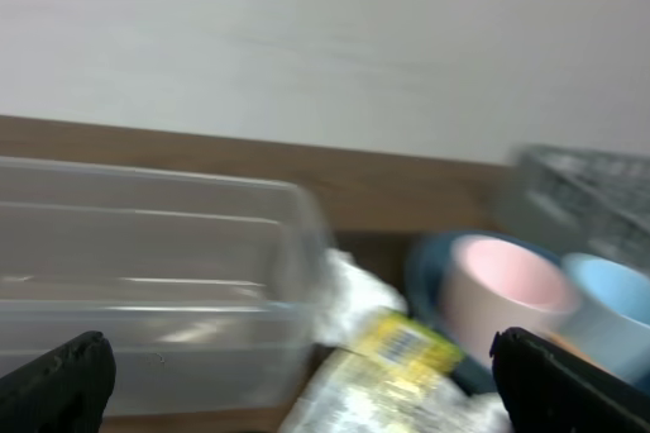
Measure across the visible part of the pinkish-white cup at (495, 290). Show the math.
Actual span: about 8.9 cm
Edges: (447, 326), (542, 257)
Span in pixels = sqrt((542 - 447)^2 + (326 - 257)^2) = 117 px
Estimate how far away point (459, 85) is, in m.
0.63
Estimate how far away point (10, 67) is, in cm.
50.2
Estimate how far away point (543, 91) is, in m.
0.67
